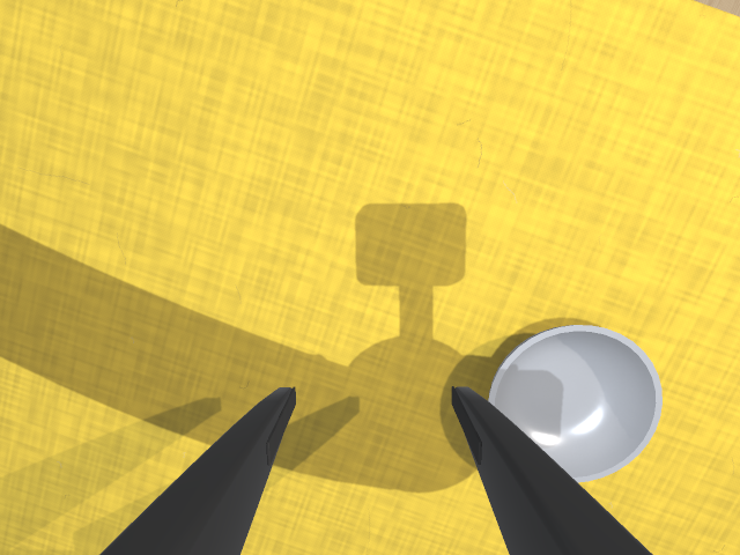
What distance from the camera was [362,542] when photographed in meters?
0.214

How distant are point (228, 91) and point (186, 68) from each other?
0.023 m

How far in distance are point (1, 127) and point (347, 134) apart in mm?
180

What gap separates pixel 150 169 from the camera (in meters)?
0.185

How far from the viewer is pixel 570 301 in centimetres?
18.6

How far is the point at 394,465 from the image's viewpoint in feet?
0.672

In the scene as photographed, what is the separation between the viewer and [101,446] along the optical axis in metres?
0.212

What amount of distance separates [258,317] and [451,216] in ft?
0.379

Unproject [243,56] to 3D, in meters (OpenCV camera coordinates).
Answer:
(-0.062, -0.108, 0.175)

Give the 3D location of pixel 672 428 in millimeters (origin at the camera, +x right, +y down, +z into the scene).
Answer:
(164, 82, 194)

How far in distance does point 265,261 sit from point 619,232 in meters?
0.181

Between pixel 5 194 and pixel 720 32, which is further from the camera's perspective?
pixel 5 194

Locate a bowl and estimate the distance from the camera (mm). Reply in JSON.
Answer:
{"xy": [581, 397], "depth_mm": 189}

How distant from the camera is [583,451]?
186 mm

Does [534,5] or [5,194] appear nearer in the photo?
[534,5]

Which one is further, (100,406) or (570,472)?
(100,406)

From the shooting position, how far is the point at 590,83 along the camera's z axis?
169 millimetres

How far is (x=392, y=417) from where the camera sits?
200 mm
